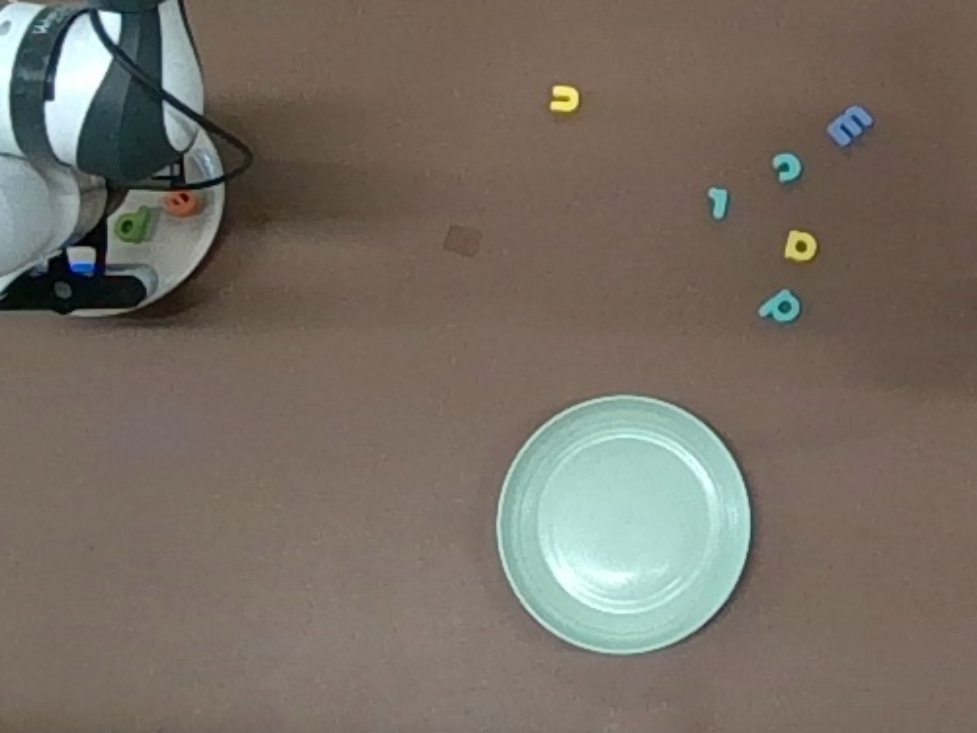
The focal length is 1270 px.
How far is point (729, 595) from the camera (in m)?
1.006
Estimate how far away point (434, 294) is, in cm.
110.3
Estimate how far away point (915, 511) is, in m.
1.033
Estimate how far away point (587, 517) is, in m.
1.029
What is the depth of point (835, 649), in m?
1.001
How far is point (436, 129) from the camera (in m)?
1.145
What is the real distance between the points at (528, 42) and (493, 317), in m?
0.261
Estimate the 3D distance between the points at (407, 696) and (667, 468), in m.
0.268
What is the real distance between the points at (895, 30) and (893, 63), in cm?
3.4
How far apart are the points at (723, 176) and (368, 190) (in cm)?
31.5
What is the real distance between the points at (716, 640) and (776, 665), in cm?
5.2
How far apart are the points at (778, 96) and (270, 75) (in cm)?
46.3
